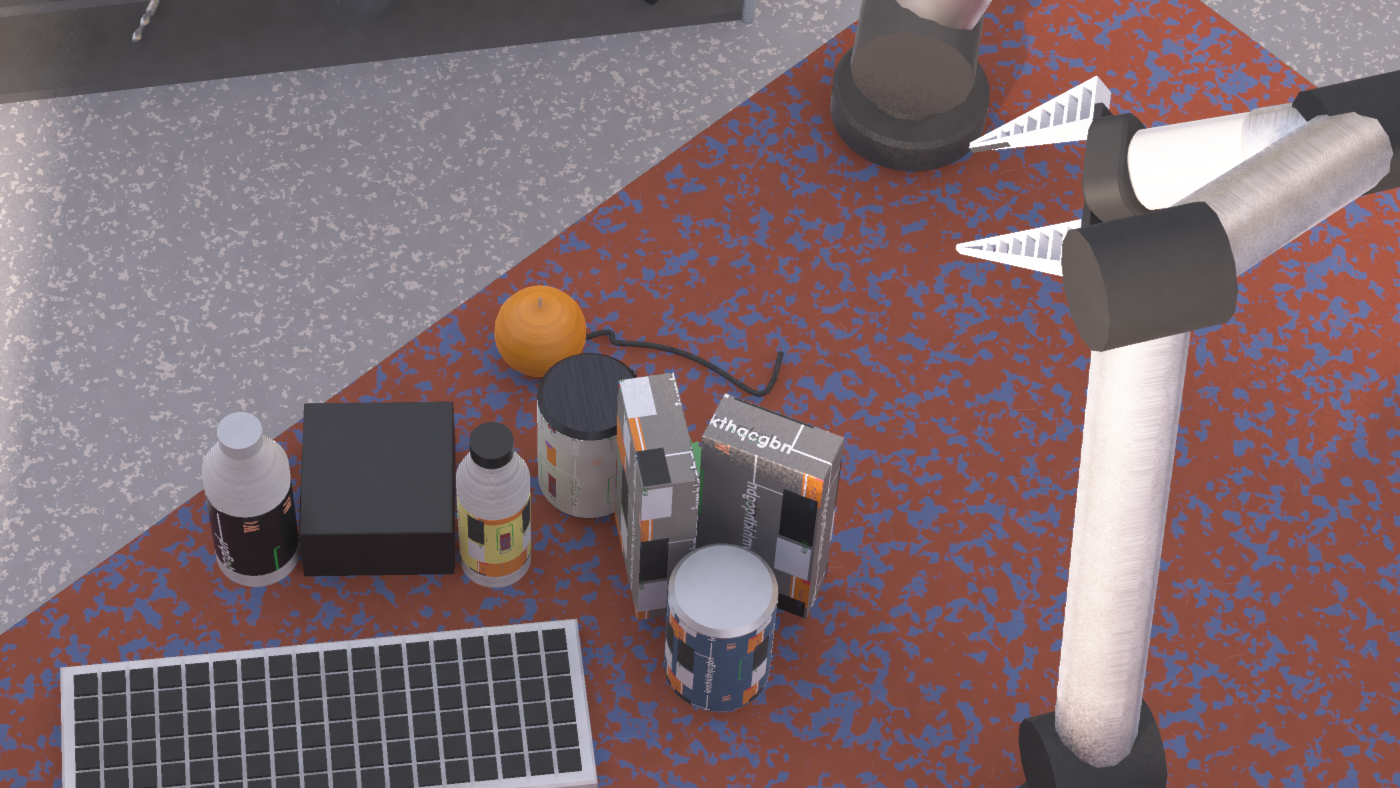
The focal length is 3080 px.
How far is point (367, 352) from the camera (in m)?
3.169
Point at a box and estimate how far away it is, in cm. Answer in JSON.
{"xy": [654, 487], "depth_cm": 203.9}
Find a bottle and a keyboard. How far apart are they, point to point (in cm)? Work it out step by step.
Bottle: at (250, 503), depth ≈ 209.5 cm
Keyboard: at (339, 715), depth ≈ 210.8 cm
Difference in the image plane ≈ 15.7 cm
Depth difference = 210.8 − 209.5 = 1.3 cm
Total distance = √(difference in the image plane² + depth difference²) = √(15.7² + 1.3²) = 15.8 cm
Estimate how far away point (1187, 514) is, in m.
2.246
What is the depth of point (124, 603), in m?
2.171
